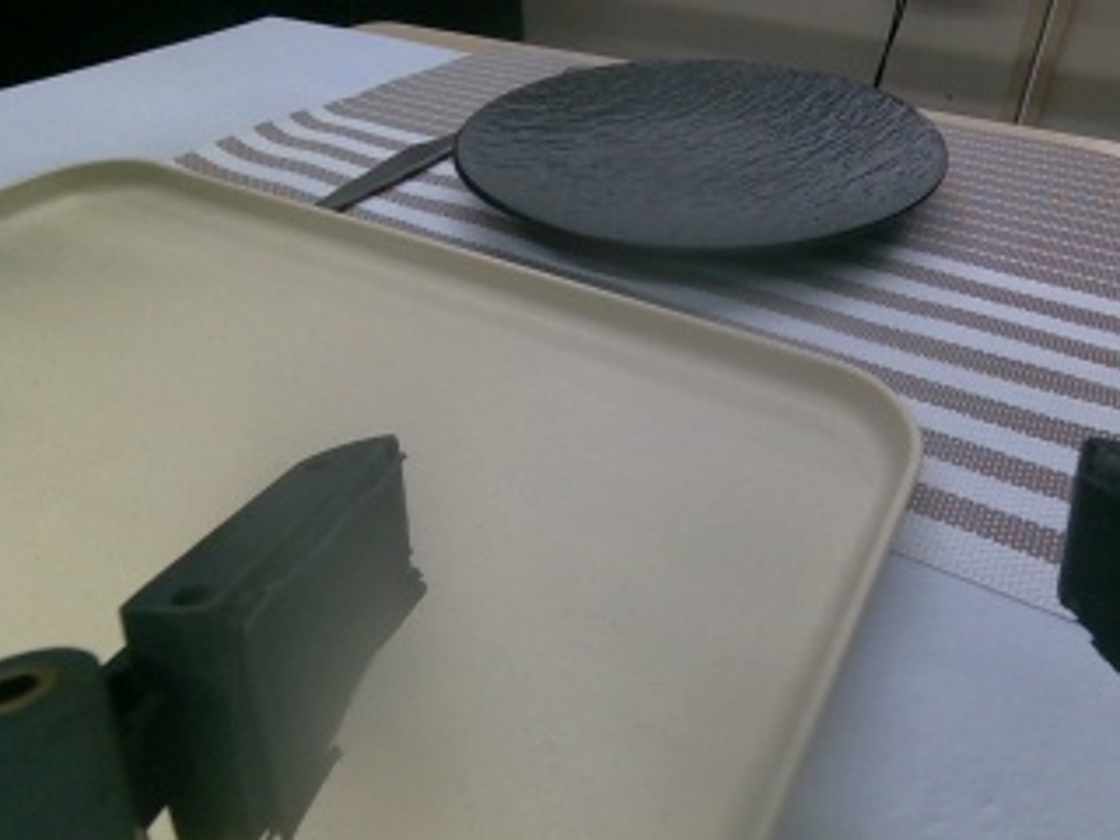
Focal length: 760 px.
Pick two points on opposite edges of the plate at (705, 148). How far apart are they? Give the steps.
True size ≈ 20.1 cm
Edge pixels: (456, 155), (946, 155)
Size in the image = 946 − 456 = 490 px
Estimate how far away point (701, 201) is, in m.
0.31
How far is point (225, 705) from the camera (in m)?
0.06
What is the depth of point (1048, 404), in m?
0.22
